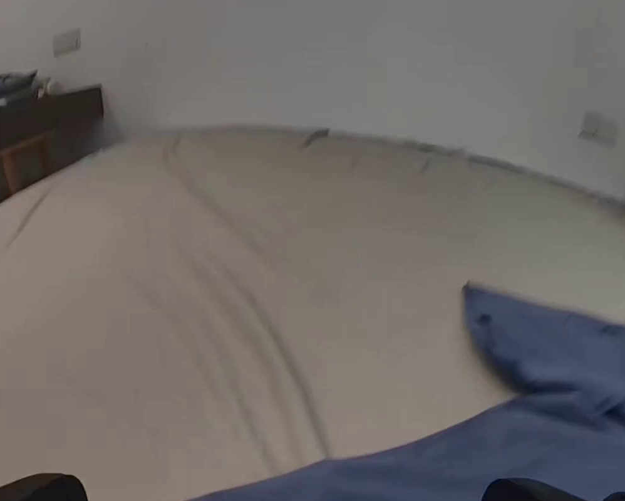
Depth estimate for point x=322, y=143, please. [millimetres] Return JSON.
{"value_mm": 1098}
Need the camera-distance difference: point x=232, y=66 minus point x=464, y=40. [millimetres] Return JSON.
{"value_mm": 165}
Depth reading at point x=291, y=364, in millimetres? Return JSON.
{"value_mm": 290}
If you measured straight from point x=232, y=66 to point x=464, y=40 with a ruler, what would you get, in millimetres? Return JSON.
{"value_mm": 823}
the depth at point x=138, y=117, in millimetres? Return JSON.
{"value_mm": 1347}
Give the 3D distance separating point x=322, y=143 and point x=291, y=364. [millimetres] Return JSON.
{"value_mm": 919}
